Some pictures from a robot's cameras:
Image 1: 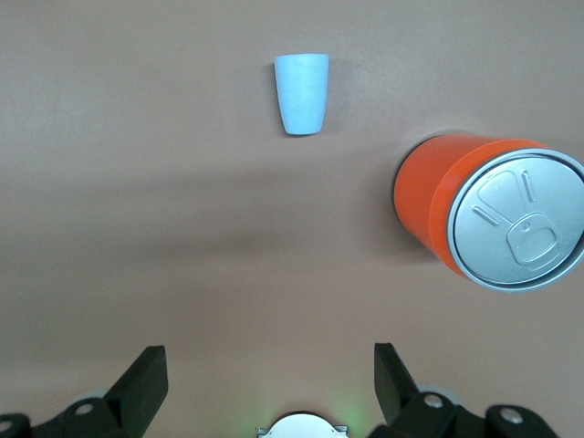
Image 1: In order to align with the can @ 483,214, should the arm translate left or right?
Right for the can @ 483,214.
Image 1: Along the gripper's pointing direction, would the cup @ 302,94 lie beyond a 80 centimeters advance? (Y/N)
N
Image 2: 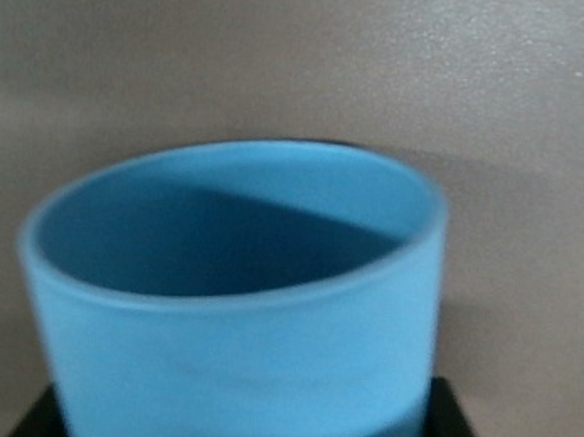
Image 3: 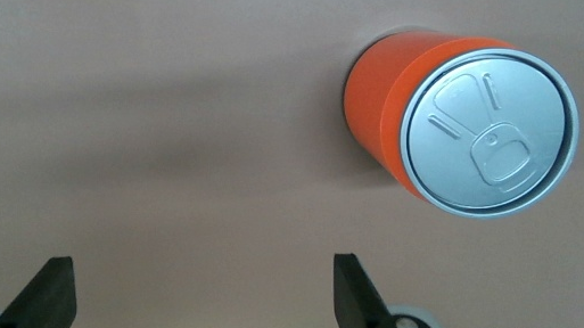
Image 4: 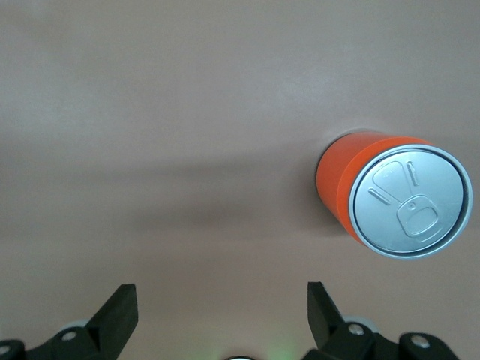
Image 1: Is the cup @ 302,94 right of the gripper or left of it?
My answer: right.
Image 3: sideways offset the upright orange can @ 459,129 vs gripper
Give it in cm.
Looks like 22.4 centimeters to the right.
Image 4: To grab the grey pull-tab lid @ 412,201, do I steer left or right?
Right, that's it.
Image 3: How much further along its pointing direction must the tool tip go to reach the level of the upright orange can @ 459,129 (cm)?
The upright orange can @ 459,129: 24.5 centimeters.
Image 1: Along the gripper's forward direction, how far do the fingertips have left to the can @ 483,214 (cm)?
It's 22.4 centimeters.
